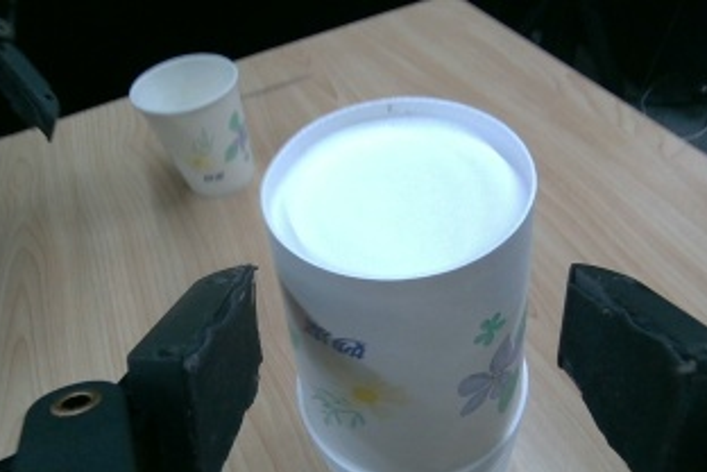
<question>How far does the cup at (182,94) extend at its longest? Roughly is fine. Answer in a sentence.</question>
<answer>From one end to the other, the cup at (182,94) is roughly 4in.</answer>
<question>would the cup at (182,94) be more than 1in across
Return a boolean.</question>
<answer>true</answer>
<question>How far is the cup at (182,94) from where the picture was taken? Roughly is fine. Answer in a sentence.</question>
<answer>The cup at (182,94) is at a depth of 14in.</answer>
